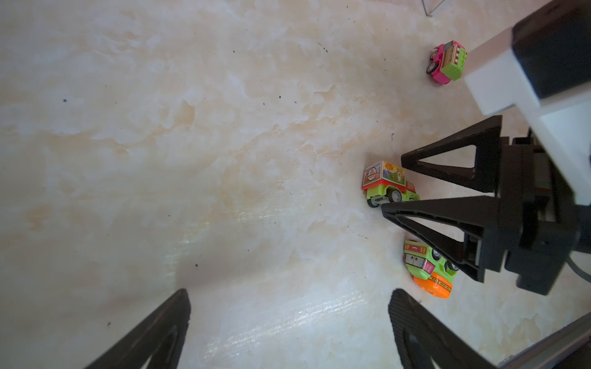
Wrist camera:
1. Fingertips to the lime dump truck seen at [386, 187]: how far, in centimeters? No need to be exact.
roughly 14 centimeters
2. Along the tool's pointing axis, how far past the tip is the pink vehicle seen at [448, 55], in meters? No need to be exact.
0.22 meters in the pointing direction.
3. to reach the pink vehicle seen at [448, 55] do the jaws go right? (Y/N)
Y
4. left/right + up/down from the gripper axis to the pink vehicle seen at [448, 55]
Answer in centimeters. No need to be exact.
Move the gripper 19 centimeters right and 10 centimeters up.
